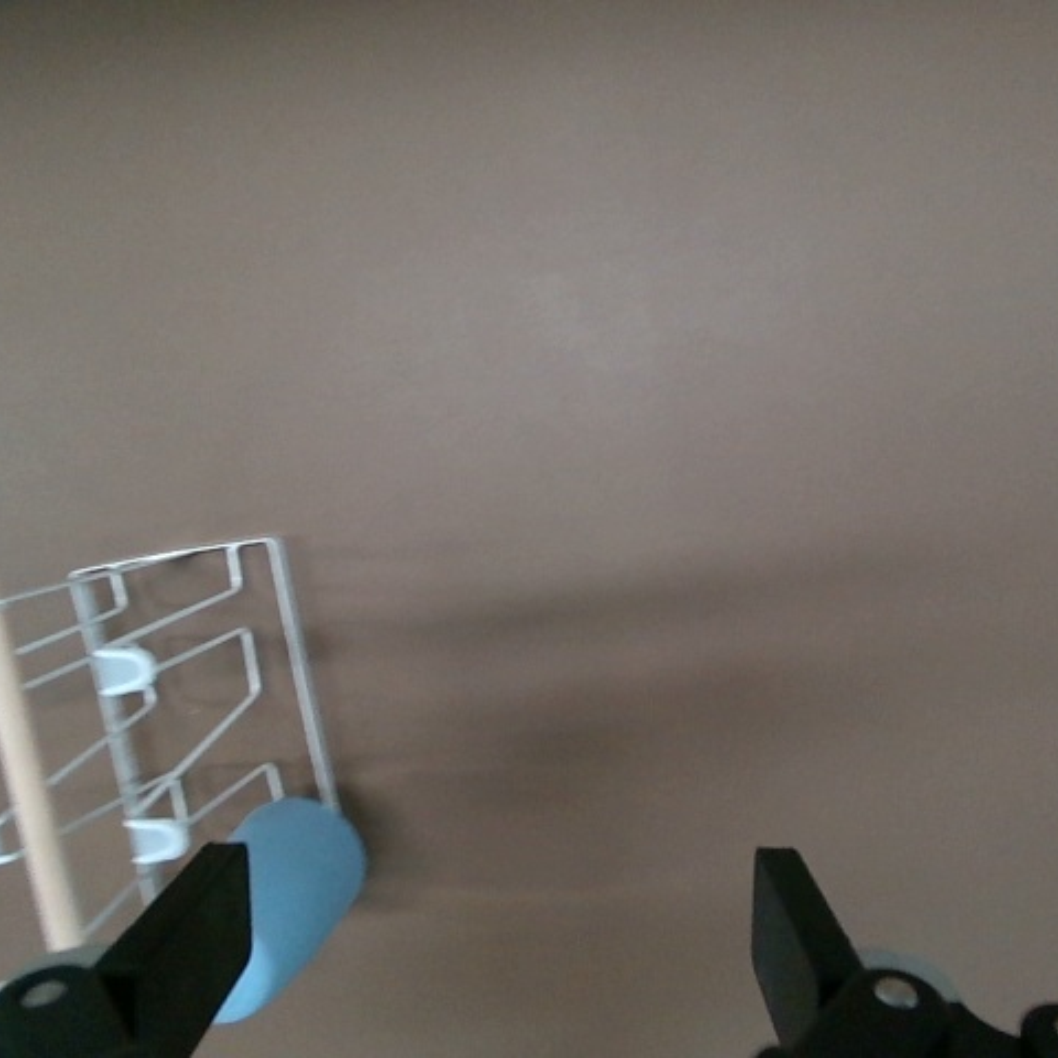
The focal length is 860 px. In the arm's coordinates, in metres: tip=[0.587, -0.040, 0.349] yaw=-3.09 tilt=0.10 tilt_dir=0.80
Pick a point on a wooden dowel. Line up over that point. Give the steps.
Wooden dowel: at (23, 748)
Going straight down, the gripper lands at: (585, 553)
Error right in the image ≈ -0.236 m
Error up in the image ≈ -0.053 m
Image right, in the arm's axes = (cos(yaw), sin(yaw)) = (cos(-3.09), sin(-3.09)) = (-0.999, -0.052)
Image up, in the arm's axes = (-sin(yaw), cos(yaw)) = (0.052, -0.999)
Move = error right * image right + error up * image up = -0.236 * (-0.999, -0.052) + (-0.053) * (0.052, -0.999) = (0.233, 0.065) m
Target = tip + move = (0.587, -0.040) + (0.233, 0.065) = (0.820, 0.025) m
Distance to move = sqrt(0.233^2 + 0.065^2) = 0.242 m
Lined up before moving (within 0.02 m)? 0.242 >= 0.02, so no
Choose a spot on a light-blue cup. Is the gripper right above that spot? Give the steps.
Light-blue cup: at (289, 904)
Going straight down, the gripper lands at: (585, 553)
Error right in the image ≈ -0.151 m
Error up in the image ≈ -0.164 m
Image right, in the arm's axes = (cos(yaw), sin(yaw)) = (cos(-3.09), sin(-3.09)) = (-0.999, -0.052)
Image up, in the arm's axes = (-sin(yaw), cos(yaw)) = (0.052, -0.999)
Move = error right * image right + error up * image up = -0.151 * (-0.999, -0.052) + (-0.164) * (0.052, -0.999) = (0.142, 0.172) m
Target = tip + move = (0.587, -0.040) + (0.142, 0.172) = (0.729, 0.132) m
Distance to move = sqrt(0.142^2 + 0.172^2) = 0.223 m
Lined up (within 0.02 m)? 0.223 >= 0.02, so no
